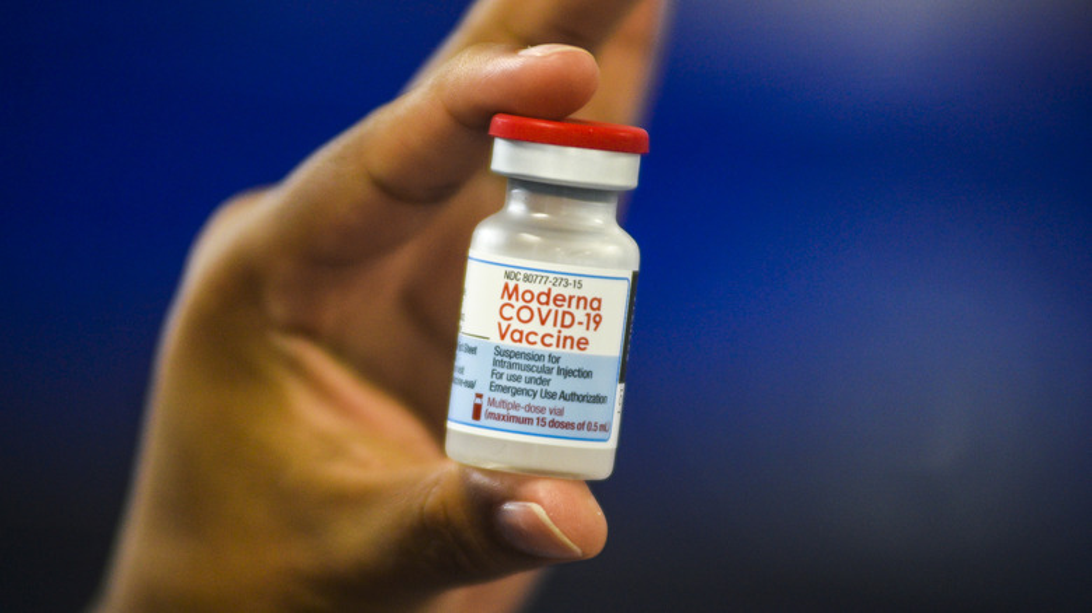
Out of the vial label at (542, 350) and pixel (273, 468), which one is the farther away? Pixel (273, 468), it's more distant.
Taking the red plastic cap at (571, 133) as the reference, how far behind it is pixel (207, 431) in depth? 7.5 cm farther.
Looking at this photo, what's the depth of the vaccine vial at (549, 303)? 19.7 cm, roughly.
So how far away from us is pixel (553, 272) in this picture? 19.7 cm, roughly.
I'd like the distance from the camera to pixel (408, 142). Close to 23.1 cm.
